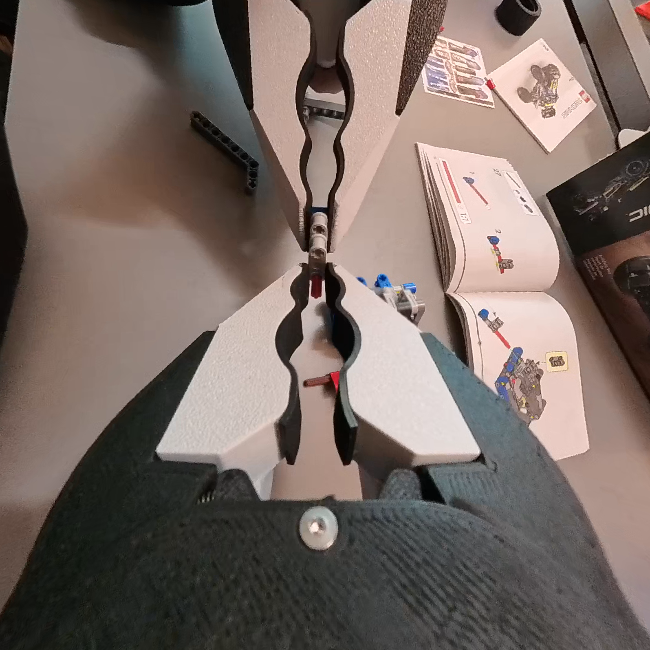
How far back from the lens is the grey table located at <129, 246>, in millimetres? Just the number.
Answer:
185
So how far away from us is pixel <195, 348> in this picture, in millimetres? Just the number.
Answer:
88
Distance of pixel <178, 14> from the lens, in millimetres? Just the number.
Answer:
221
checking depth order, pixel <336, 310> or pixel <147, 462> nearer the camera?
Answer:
pixel <147, 462>
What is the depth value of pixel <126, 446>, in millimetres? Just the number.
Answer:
66
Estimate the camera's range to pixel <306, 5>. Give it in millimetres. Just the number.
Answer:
135
